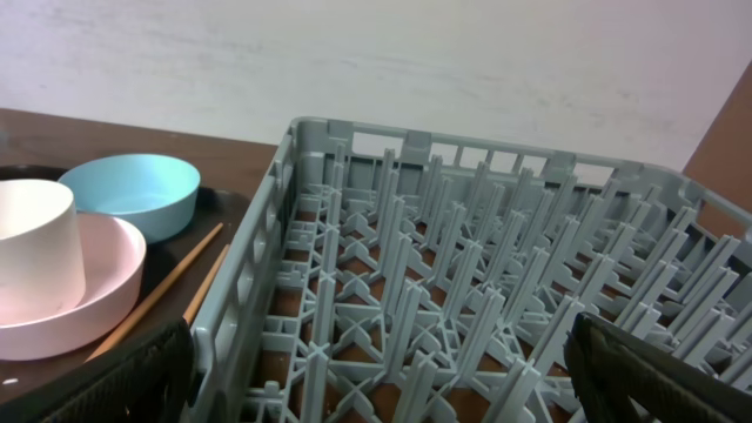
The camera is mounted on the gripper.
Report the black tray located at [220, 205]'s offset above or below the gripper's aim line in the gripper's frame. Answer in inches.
4.0 inches down
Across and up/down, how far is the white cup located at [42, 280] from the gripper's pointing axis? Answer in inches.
8.1 inches to the left and 2.6 inches down
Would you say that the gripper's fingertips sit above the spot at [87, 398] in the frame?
yes
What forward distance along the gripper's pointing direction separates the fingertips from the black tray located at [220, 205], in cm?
31.7 centimetres
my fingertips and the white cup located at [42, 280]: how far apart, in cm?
25.0 centimetres
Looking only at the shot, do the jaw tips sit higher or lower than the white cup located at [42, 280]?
lower
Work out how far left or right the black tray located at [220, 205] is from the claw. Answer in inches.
6.8 inches to the left
